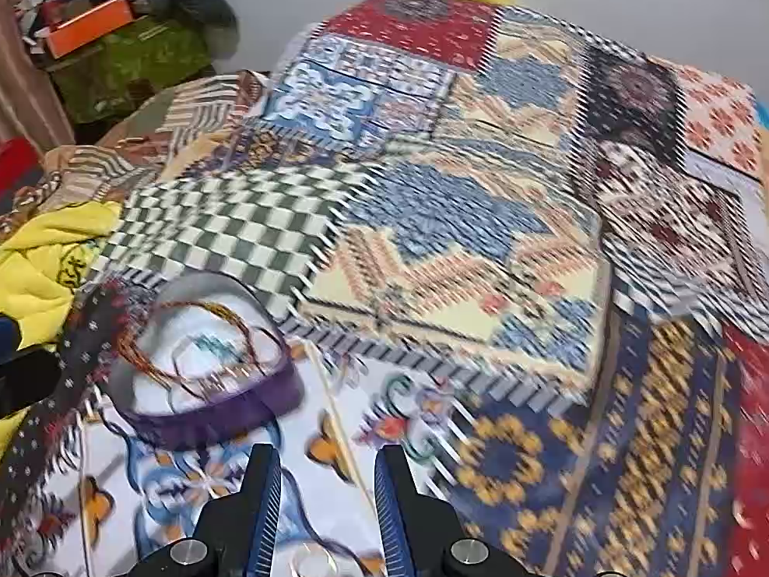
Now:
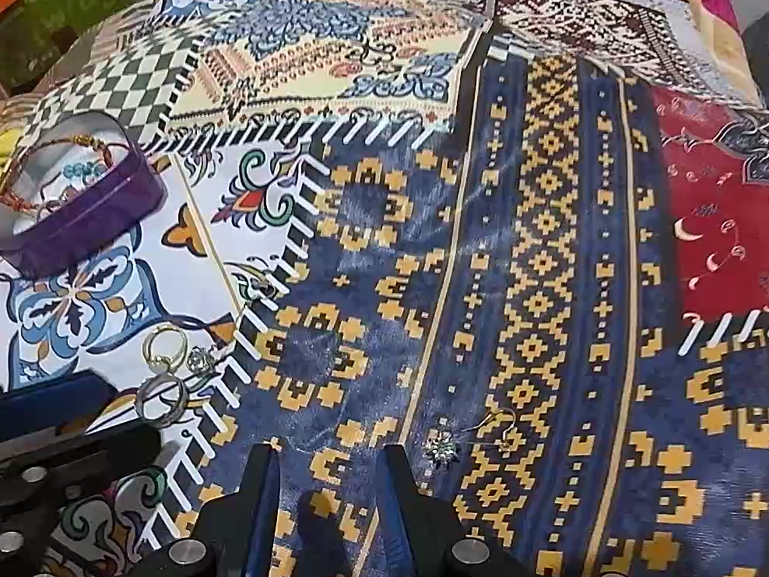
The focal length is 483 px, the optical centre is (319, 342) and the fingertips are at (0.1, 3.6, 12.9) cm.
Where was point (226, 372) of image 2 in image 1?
out of view
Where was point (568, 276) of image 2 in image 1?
[650, 548]
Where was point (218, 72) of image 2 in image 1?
[362, 262]
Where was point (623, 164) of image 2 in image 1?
[709, 444]
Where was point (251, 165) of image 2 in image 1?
[396, 389]
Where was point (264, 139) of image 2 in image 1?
[413, 367]
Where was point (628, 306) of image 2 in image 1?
[686, 574]
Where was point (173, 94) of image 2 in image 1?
[308, 268]
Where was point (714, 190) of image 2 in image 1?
out of view
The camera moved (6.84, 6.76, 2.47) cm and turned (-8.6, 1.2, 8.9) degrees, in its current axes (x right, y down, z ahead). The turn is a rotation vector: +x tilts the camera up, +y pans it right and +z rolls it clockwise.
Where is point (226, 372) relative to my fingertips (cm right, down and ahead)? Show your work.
Match in image 1: out of view, so can't triangulate
Estimated depth ≈ 17.6 cm
Right of the camera = (x - centre x) · depth / focal length = (226 - 319) · 17.6 / 483 = -3.4 cm
Down from the camera = (y - centre y) · depth / focal length = (372 - 342) · 17.6 / 483 = 1.1 cm
From the fingertips = (right, down, depth) - fingertips = (-3.4, 1.1, 17.6) - (0.1, 3.6, 12.9) = (-3.5, -2.5, 4.7) cm
Between the fingers? no
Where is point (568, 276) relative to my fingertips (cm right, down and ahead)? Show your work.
Match in image 1: (650, 548)
Lens distortion: too large to triangulate
Estimated depth ≈ 15.7 cm
Right of the camera ≈ 9.0 cm
Down from the camera ≈ -2.4 cm
From the fingertips = (right, down, depth) - fingertips = (9.0, -2.4, 15.7) - (0.1, 3.6, 12.9) = (8.9, -6.0, 2.8) cm
Between the fingers? no
